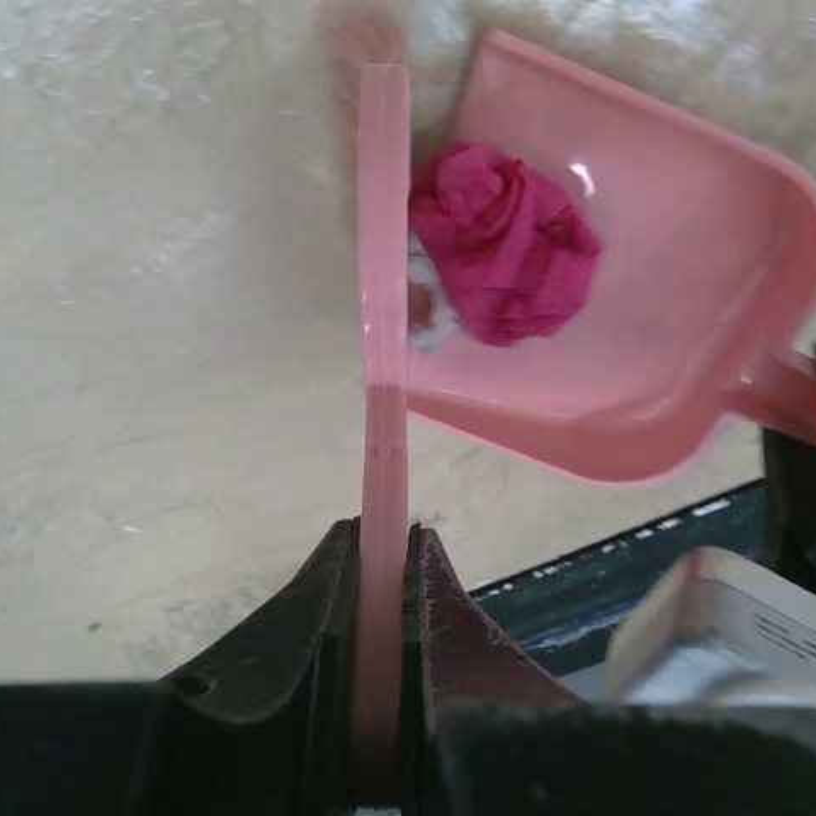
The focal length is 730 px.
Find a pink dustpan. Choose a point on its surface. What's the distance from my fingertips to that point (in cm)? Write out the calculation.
Where the fingertips would meet: at (386, 534), depth ≈ 14.8 cm
Pink dustpan: at (602, 400), depth ≈ 29.6 cm
Forward = object depth - fingertip depth = 29.6 - 14.8 = 14.8 cm
Right of the fingertips ≈ 8.0 cm
Down from the fingertips ≈ -3.0 cm
Straight-line distance = √(forward² + right² + down²) = √(14.8² + 8.0² + (-3.0)²) = 17.1 cm
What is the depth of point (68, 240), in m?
0.241
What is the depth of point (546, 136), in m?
0.235
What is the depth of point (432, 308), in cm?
26.2
